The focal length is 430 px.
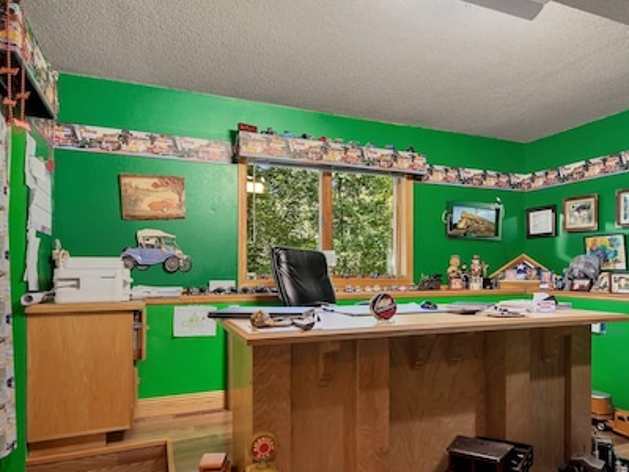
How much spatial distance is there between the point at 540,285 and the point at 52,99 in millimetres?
4210

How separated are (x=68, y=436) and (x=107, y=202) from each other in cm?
168

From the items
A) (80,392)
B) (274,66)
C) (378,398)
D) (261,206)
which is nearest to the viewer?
(378,398)

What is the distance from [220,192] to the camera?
365 cm

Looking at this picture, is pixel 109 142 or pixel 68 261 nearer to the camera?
pixel 68 261

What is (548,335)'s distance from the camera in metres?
1.94

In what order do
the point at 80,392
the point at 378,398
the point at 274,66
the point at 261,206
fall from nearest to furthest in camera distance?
1. the point at 378,398
2. the point at 80,392
3. the point at 274,66
4. the point at 261,206

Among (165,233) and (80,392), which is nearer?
(80,392)

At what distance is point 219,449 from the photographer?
2539 millimetres

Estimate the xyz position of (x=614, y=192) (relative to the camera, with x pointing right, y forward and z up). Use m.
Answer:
(2.65, 3.58, 0.38)

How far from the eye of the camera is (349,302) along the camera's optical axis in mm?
3713

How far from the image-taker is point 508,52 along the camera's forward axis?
2756mm

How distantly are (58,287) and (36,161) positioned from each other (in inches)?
29.6

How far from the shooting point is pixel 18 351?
2326 millimetres

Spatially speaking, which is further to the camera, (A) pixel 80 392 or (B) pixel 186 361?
(B) pixel 186 361

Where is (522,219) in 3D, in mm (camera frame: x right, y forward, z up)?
(2348, 4608, 176)

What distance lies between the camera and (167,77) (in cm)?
337

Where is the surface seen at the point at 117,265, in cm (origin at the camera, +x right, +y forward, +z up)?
(-120, 275, -19)

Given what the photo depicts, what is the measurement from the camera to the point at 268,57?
2.99 m

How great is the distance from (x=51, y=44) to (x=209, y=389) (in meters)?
2.58

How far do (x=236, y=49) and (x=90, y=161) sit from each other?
1404 millimetres

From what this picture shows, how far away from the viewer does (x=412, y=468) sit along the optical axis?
69.9 inches

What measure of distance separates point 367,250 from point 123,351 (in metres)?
2.36
